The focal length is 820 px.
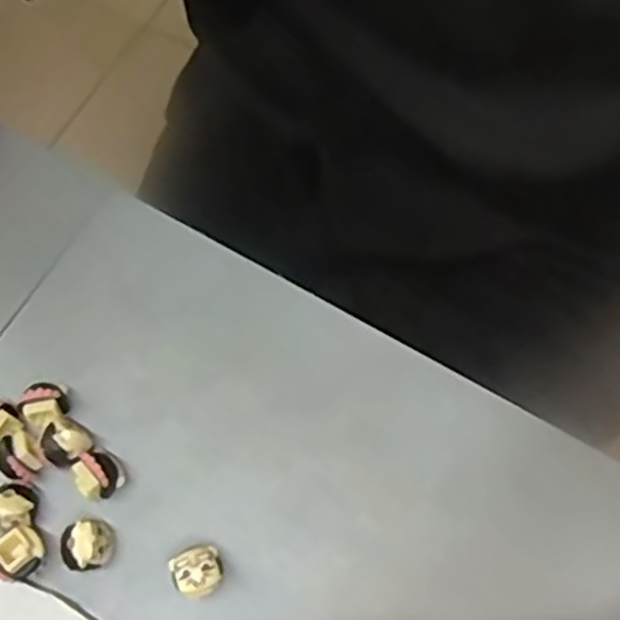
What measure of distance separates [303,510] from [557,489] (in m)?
0.09

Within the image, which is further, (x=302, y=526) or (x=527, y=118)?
(x=527, y=118)

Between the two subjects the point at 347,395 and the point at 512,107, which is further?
the point at 512,107

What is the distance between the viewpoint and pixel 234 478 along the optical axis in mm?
274

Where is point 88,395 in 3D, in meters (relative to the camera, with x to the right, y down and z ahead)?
(-0.078, 0.030, 0.284)

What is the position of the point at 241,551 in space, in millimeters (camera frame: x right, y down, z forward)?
(-23, 80, 264)

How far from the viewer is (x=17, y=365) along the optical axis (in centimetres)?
29.0

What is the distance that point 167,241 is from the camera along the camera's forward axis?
309 mm

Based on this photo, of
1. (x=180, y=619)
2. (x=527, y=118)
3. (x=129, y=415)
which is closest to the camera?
(x=180, y=619)

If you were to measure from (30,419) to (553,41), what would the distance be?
22.4 cm

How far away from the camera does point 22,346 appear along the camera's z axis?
294 millimetres

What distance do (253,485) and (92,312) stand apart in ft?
0.29

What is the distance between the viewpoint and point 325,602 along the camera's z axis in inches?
10.13

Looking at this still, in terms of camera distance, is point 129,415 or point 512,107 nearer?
point 129,415

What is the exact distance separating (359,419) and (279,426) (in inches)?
1.10

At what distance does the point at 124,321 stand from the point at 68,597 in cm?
9.9

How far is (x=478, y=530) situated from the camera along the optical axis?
27.1 cm

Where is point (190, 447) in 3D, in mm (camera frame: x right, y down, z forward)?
(-41, 48, 278)

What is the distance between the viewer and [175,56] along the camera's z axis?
1.33 metres

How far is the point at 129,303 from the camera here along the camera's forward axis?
30.1 cm

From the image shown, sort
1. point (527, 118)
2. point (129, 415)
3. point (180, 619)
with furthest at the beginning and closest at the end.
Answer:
point (527, 118) → point (129, 415) → point (180, 619)

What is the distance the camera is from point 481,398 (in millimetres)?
285

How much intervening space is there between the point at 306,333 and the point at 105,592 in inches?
4.40
